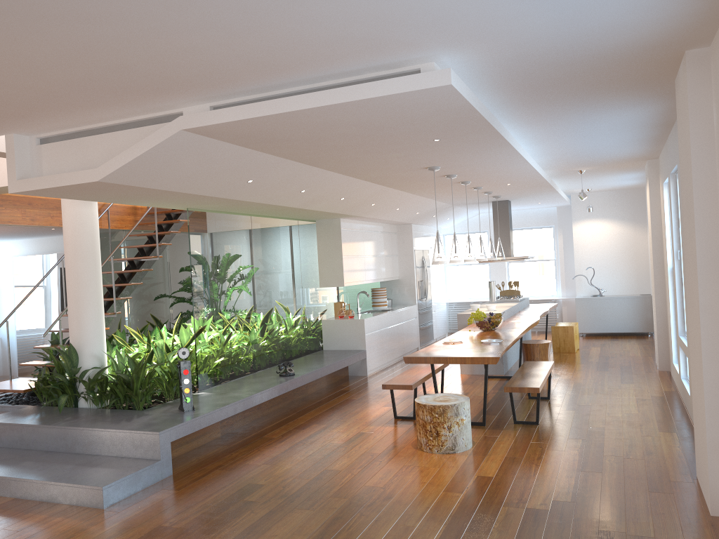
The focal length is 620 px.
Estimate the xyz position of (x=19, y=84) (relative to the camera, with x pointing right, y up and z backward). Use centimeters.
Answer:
(-192, 105, -352)

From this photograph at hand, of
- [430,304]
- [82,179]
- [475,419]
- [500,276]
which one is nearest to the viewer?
[82,179]

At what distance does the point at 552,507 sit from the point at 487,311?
494 centimetres

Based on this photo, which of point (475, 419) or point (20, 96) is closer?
point (20, 96)

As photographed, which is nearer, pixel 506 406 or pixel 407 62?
pixel 407 62

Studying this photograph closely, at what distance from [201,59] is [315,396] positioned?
5097 mm

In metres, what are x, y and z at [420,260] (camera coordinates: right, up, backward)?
(1.13, 0.17, -11.46)

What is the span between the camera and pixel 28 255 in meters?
10.5

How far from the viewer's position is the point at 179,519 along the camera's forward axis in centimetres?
403

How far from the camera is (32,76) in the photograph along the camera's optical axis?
11.1 feet

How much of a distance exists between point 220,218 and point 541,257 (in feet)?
26.4

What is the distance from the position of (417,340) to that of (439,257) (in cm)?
502

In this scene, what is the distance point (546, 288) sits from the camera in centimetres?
1288

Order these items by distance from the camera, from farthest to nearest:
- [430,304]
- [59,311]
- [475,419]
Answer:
[430,304] > [59,311] > [475,419]

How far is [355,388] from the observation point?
7.99 m

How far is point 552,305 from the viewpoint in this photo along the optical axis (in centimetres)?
1055

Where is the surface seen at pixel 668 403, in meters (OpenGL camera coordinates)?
(3.13, -1.35, -6.30)

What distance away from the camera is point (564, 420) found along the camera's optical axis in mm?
5869

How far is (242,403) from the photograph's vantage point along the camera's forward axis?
591cm

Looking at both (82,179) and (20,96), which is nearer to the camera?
(20,96)

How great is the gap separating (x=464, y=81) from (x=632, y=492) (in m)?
2.87

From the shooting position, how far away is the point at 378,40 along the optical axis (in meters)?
3.15

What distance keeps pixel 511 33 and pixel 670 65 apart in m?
1.38
